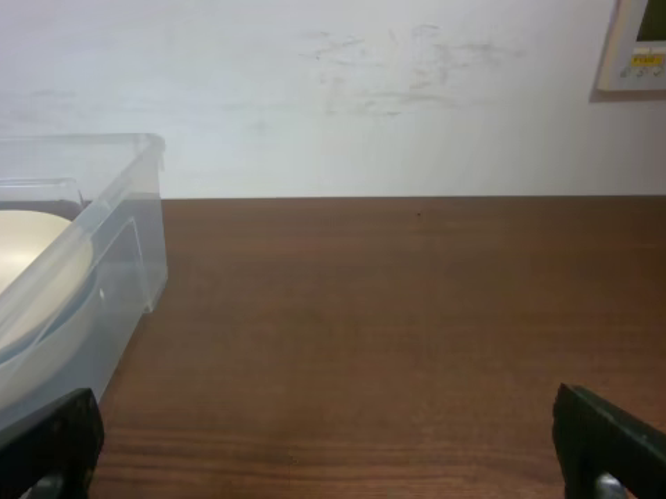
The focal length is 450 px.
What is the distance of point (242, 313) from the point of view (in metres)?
0.40

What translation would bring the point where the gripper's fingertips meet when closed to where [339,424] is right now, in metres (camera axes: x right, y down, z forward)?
(0.008, 0.081, 0.202)

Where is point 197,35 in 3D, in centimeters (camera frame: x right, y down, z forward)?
(-16.3, -25.8, 53.2)

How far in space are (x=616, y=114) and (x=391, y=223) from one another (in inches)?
12.83

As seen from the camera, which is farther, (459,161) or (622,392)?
(459,161)

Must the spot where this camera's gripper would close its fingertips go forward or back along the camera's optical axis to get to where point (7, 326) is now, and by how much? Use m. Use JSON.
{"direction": "forward", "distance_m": 0.109}

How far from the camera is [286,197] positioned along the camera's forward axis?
0.63 meters

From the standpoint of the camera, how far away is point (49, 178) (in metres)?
0.41

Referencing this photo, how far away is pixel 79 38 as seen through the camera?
52.9cm

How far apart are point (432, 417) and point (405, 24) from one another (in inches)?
17.34

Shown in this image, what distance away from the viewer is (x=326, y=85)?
0.56 meters

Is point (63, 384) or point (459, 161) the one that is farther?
point (459, 161)

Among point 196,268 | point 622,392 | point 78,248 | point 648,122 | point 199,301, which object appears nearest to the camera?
point 78,248

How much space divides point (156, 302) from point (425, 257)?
276 millimetres

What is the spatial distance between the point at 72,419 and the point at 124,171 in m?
0.28

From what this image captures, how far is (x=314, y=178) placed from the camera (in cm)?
61.7

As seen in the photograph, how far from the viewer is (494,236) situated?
530mm

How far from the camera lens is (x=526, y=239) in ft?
1.72

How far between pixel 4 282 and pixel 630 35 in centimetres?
71.1

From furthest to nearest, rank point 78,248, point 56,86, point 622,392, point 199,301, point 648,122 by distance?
1. point 648,122
2. point 56,86
3. point 199,301
4. point 622,392
5. point 78,248

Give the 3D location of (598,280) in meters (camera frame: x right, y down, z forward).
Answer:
(0.260, 0.031, 0.449)

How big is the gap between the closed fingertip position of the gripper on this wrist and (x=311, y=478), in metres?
0.20

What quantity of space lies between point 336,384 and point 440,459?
8.7 centimetres

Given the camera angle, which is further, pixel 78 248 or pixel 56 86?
pixel 56 86

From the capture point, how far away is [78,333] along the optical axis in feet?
0.91

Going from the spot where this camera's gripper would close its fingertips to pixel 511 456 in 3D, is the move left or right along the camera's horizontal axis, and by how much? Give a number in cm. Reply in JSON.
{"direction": "right", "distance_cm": 11.3}

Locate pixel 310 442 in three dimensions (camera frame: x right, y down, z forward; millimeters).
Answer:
(-15, 123, 285)
